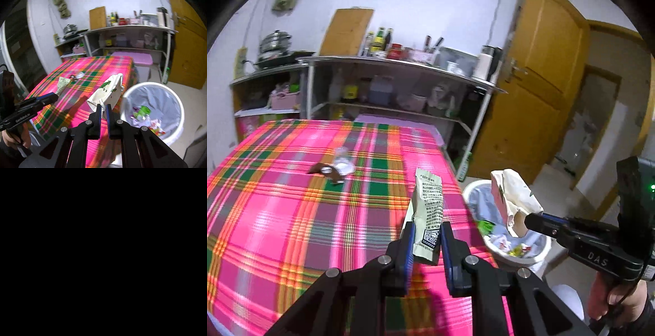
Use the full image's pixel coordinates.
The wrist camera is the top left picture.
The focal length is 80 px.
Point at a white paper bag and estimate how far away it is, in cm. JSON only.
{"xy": [108, 93], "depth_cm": 14.1}
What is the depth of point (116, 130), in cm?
7.1
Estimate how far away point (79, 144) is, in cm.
4.9
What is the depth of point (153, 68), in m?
1.154
